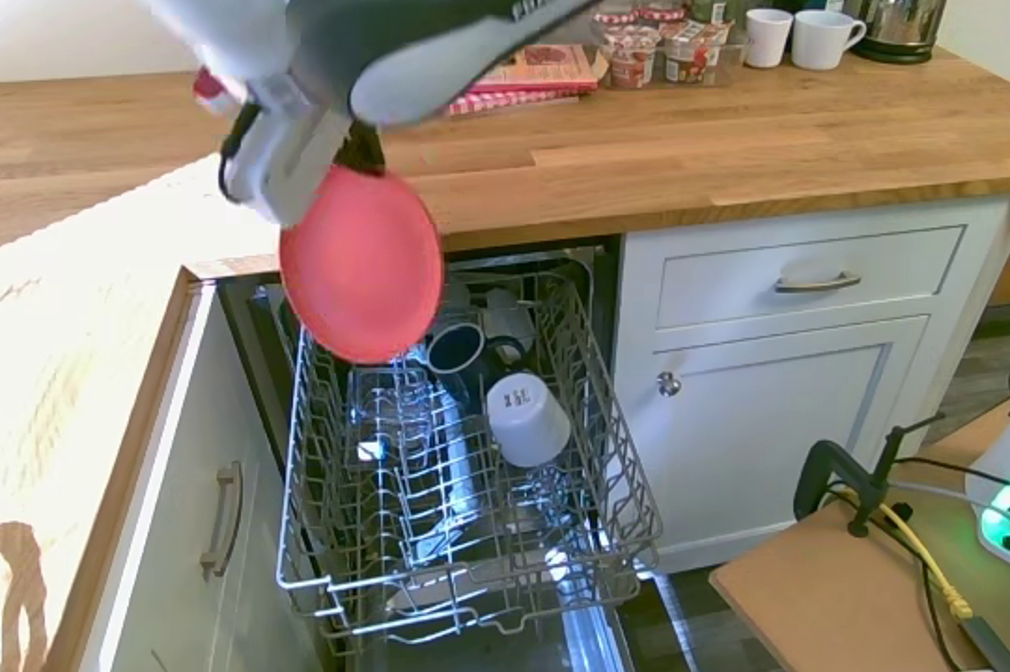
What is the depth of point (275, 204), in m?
0.550
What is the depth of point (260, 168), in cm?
52.1
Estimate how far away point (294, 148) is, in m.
0.550
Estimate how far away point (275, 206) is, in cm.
55.1
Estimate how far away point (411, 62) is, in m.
0.377
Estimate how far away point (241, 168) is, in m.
0.522
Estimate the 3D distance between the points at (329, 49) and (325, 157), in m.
0.229
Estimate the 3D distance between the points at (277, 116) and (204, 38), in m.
0.092
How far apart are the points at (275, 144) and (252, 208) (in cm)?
6.2
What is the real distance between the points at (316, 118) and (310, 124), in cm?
0.7
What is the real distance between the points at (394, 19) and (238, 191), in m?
0.226
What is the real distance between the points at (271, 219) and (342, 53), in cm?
23.6
